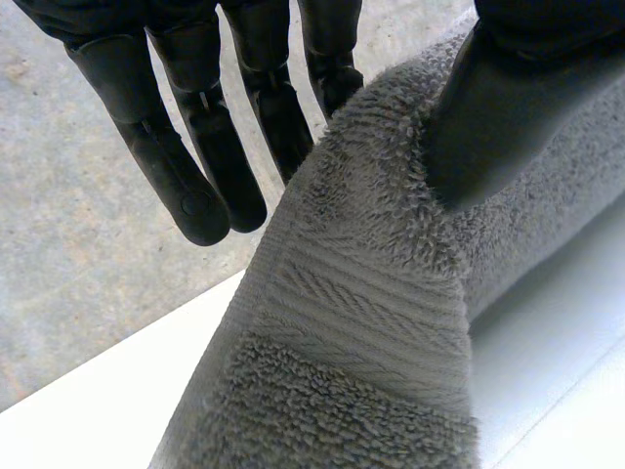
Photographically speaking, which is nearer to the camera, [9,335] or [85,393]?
[85,393]

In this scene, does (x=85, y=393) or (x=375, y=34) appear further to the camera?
(x=375, y=34)

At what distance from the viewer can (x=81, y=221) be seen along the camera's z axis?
1.872ft

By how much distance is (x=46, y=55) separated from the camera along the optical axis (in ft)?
1.757

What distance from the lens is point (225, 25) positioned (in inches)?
24.75

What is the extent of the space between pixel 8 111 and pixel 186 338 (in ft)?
1.305

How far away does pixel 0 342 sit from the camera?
0.545 m

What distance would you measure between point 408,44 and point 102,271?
70.7 centimetres

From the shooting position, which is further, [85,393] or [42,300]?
[42,300]

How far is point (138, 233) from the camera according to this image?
60.4 cm

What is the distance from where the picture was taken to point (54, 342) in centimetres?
57.1

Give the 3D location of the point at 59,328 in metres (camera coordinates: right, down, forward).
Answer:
(-0.383, 0.137, 0.572)

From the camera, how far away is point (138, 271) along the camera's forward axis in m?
0.608

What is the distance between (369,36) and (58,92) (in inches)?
21.37

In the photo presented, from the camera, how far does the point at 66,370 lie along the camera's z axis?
58.1 centimetres

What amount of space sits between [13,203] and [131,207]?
152 millimetres

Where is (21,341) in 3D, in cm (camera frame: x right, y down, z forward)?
(-42.6, 15.2, 55.5)
